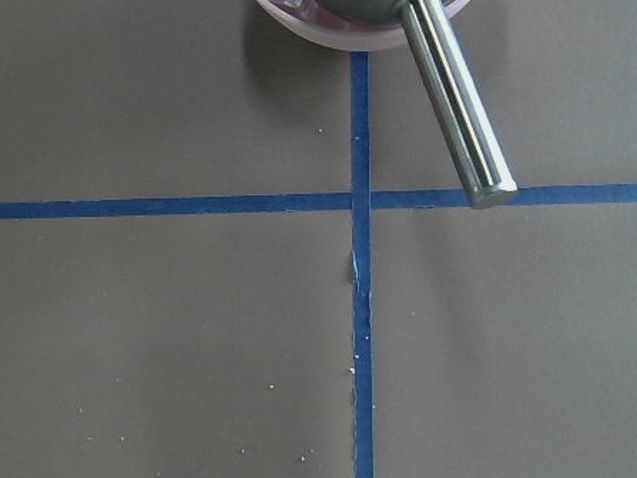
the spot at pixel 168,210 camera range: 38 centimeters
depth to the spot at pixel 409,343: 36 centimeters
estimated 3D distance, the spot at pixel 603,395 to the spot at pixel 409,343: 10 centimeters
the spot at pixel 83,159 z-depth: 39 centimeters
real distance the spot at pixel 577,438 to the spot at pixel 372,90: 22 centimeters
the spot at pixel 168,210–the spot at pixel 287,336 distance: 10 centimeters
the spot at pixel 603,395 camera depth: 35 centimeters
